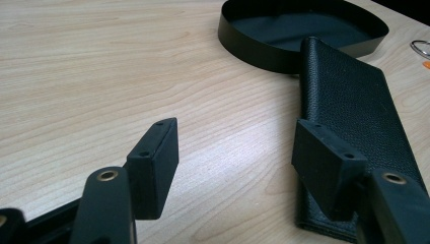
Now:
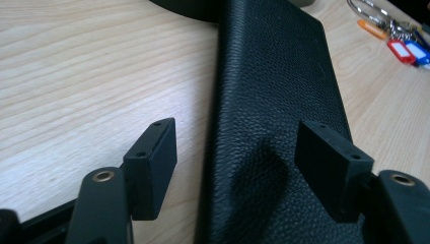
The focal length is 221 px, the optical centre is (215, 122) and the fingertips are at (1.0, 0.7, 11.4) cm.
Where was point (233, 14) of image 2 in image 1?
[311, 71]
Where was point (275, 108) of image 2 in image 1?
[346, 133]
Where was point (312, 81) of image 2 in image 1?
[375, 115]
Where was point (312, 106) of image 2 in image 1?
[376, 133]
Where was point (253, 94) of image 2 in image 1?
[329, 123]
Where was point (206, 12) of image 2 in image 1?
[285, 67]
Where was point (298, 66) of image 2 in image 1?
[362, 104]
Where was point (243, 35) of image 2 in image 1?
[319, 84]
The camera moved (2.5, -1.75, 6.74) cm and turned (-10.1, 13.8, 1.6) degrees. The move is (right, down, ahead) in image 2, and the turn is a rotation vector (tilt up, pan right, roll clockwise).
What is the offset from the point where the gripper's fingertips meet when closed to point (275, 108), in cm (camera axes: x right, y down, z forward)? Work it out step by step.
In image 1: (346, 133)
Lens distortion: small
Without the rotation = (346, 133) rotated by (10.1, -13.8, -1.6) degrees = (282, 92)
Disparity in y = 92 - 108 = -16 px
Pixels from centre = 92 - 122 = -30 px
Depth = (focal length * move down - pixels from centre * move ahead) / disparity = (221 * (-1.75) - (-30) * 6.74) / (-16) = (-386.75 - (-202.2)) / (-16) = -184.55 / (-16) = 11.5 cm
Right of the camera = (x - centre x) * depth / focal length = (275 - 215) * 11.5 / 221 = 3.1 cm
Down from the camera = (y - centre y) * depth / focal length = (108 - 122) * 11.5 / 221 = -0.7 cm
Offset = (right, down, depth) - fingertips = (3.1, -0.7, 11.5) - (1.0, 0.7, 11.4) = (2.1, -1.4, 0.1) cm
Would the fingertips close on that exact spot? maybe
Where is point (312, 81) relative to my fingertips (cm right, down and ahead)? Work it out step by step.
In image 1: (375, 115)
Lens distortion: small
Without the rotation = (375, 115) rotated by (10.1, -13.8, -1.6) degrees = (306, 75)
Disparity in x = 306 - 312 = -6 px, too small to triangulate
Estimated depth: about 16.2 cm
Right of the camera = (x - centre x) * depth / focal length = (312 - 215) * 16.2 / 221 = 7.1 cm
Down from the camera = (y - centre y) * depth / focal length = (81 - 122) * 16.2 / 221 = -3.0 cm
Offset = (right, down, depth) - fingertips = (7.1, -3.0, 16.2) - (1.0, 0.7, 11.4) = (6.1, -3.7, 4.8) cm
Would the fingertips close on that exact spot? no
